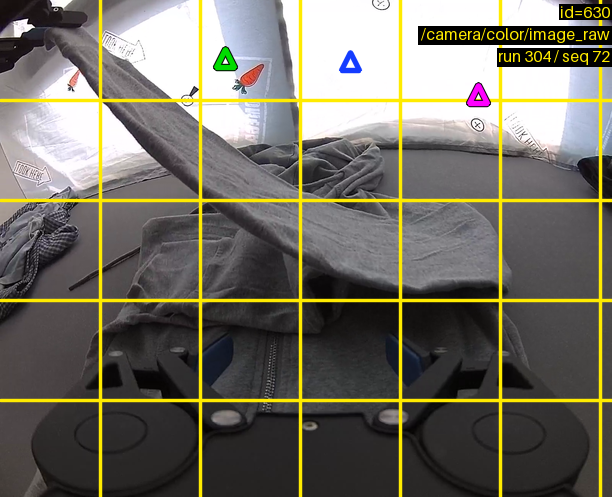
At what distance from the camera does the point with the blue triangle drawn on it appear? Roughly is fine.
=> around 392 mm
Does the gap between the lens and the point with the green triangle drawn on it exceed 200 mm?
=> yes
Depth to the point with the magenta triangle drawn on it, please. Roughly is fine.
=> around 408 mm
